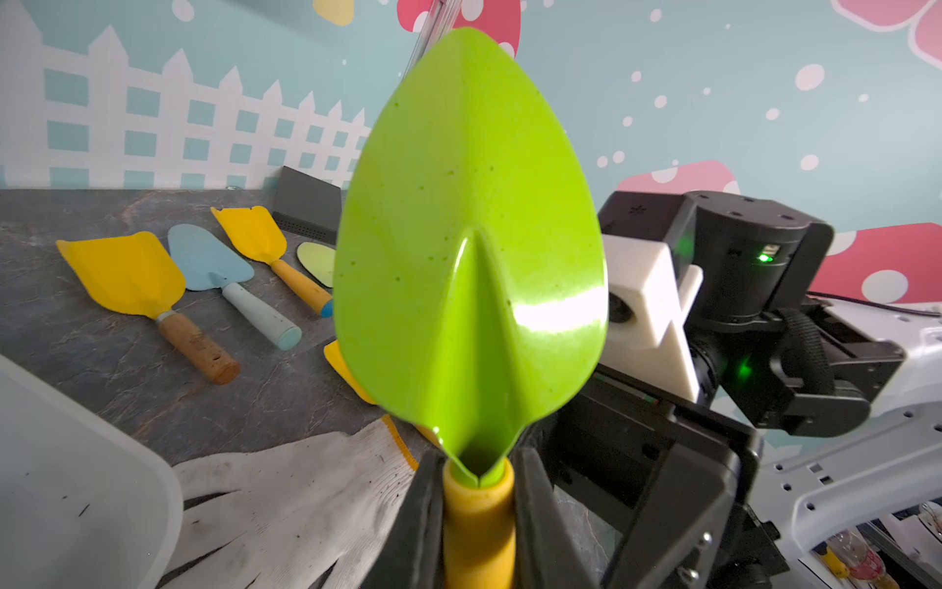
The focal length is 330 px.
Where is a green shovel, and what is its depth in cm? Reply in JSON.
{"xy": [472, 289], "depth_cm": 6.8}
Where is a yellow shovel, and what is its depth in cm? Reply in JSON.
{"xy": [132, 279], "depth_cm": 31.0}
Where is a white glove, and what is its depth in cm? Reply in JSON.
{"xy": [305, 510], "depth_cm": 25.4}
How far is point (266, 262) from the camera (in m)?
0.428
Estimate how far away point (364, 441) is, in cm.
31.5
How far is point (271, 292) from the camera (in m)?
0.402
